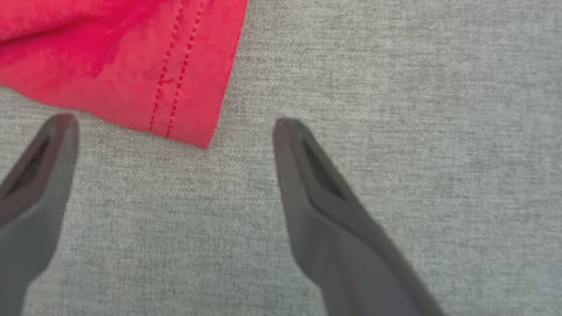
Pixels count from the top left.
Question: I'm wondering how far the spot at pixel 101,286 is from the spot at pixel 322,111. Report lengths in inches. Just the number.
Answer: 3.5

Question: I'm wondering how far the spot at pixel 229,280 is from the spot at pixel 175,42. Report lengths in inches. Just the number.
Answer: 3.0

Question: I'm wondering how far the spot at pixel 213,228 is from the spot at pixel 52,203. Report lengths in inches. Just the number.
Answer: 3.3

